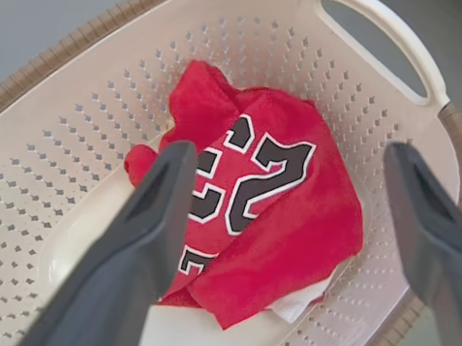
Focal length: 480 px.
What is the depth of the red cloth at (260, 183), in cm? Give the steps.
Real size ≈ 14.2 cm
Opposite edges: (260, 88), (261, 309)
Apparent size = √((261 − 260)² + (309 − 88)²) = 221 px
Depth = focal length × real size ÷ apparent size = 480 × 14.2 ÷ 221 = 30.8 cm
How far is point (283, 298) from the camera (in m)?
0.315
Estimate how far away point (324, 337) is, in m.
0.272
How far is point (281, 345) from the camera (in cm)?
31.8
